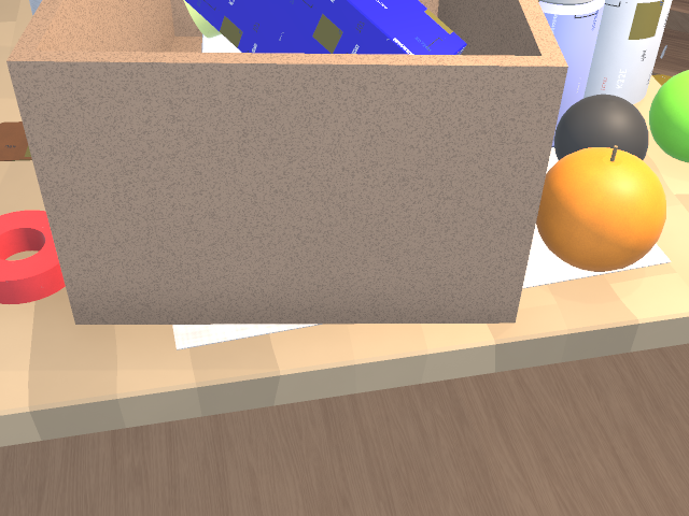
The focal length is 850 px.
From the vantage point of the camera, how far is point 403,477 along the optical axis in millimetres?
1273

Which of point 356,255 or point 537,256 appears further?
point 537,256

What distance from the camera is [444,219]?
45.8 cm

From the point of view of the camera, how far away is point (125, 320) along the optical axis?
502mm

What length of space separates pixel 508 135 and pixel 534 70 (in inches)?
1.46

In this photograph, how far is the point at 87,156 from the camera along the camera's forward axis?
1.403 ft

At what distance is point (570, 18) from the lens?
581 mm

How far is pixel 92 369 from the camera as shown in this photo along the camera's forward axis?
0.478 m

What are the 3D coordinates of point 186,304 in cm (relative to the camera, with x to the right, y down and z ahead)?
(-9.1, 2.7, 49.5)

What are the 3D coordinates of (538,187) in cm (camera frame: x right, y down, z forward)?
(10.2, -3.7, 44.6)

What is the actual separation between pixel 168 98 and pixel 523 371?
3.719 feet

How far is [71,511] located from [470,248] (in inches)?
37.47

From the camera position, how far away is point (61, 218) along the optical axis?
0.453 m

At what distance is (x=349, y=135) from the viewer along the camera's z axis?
42.3 centimetres

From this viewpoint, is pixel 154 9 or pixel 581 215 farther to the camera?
pixel 154 9

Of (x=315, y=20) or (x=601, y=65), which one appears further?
(x=601, y=65)

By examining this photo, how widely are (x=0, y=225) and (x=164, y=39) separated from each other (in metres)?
0.257
